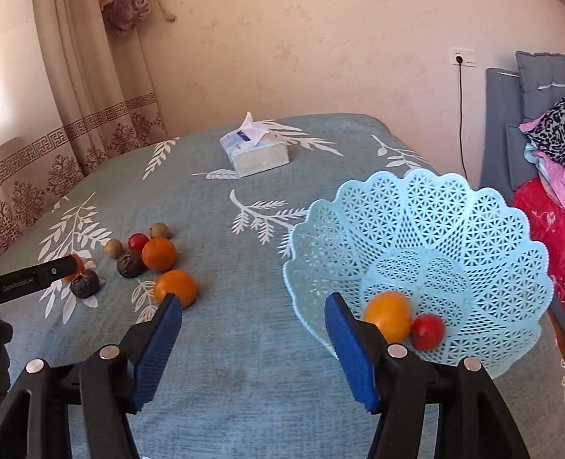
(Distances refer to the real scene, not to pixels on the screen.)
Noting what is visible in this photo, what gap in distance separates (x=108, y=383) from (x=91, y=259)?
348mm

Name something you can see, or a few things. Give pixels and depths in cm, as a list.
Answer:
- small red round fruit (427, 330): 16.0 cm

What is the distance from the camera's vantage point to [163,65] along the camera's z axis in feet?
3.296

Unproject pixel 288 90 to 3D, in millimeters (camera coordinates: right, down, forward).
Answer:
(41, -613, 1105)

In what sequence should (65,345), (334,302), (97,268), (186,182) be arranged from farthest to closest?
(186,182)
(97,268)
(65,345)
(334,302)

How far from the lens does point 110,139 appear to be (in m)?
0.800

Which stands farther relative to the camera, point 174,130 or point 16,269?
point 174,130

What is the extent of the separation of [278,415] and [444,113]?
1474 mm

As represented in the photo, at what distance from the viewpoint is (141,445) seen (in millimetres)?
124

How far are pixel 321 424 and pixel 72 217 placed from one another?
0.544 m

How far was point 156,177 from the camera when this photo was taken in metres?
0.506

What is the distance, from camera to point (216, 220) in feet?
1.150

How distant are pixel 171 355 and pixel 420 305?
0.207 m

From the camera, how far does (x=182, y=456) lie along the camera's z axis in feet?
0.399

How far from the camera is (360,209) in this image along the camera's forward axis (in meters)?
0.265

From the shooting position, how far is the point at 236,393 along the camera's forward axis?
0.162 metres

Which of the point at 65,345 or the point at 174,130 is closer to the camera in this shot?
the point at 65,345

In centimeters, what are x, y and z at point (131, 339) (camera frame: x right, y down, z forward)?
(-4.9, 3.7, 7.5)
